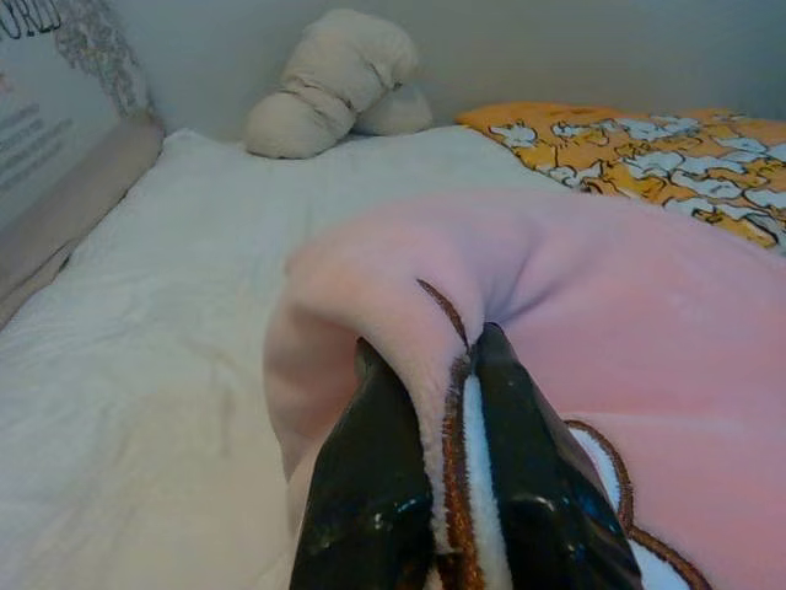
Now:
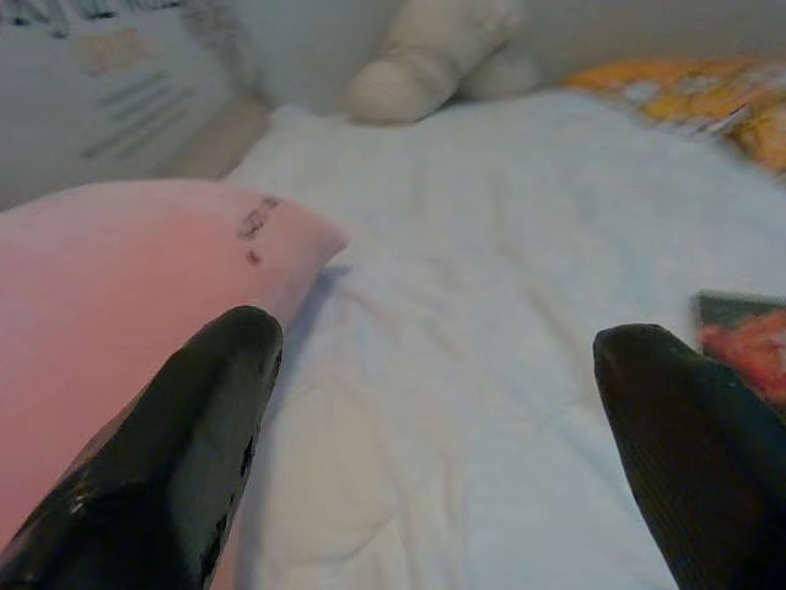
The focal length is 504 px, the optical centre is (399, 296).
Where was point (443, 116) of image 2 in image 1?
[339, 150]
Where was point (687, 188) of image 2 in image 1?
hidden
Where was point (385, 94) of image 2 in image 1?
[280, 128]
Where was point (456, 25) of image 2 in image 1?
[350, 65]
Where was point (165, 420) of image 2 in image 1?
on the gripper
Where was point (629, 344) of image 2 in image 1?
on the gripper
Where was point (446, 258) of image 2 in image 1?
hidden
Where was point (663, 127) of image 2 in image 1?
[533, 176]
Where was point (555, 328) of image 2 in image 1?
hidden
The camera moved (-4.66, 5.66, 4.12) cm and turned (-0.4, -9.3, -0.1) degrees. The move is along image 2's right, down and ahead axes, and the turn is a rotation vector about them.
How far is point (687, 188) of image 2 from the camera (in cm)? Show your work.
Match in image 1: hidden, so can't triangulate
Depth by eye: about 63.1 cm
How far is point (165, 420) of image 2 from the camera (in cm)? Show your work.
Match in image 1: it moves with the camera, so can't triangulate
Depth by eye: about 6.2 cm
